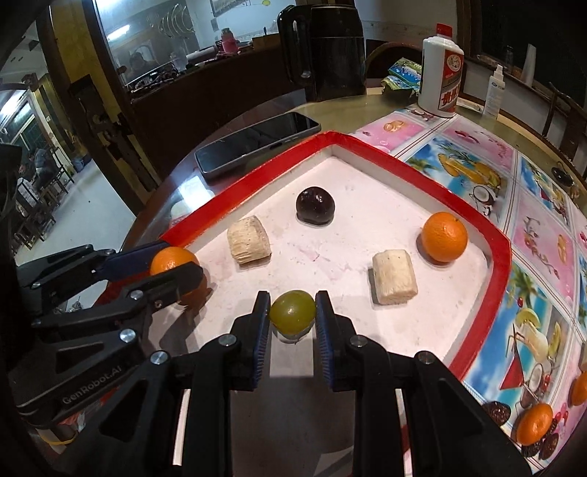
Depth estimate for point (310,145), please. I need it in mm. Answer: 204 millimeters.
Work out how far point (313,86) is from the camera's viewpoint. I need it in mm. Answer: 404 millimeters.
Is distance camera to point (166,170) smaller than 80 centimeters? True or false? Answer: False.
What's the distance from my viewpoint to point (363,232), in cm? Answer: 16.6 centimeters.
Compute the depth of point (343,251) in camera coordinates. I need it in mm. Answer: 159 millimeters.
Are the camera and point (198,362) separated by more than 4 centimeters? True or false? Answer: True.
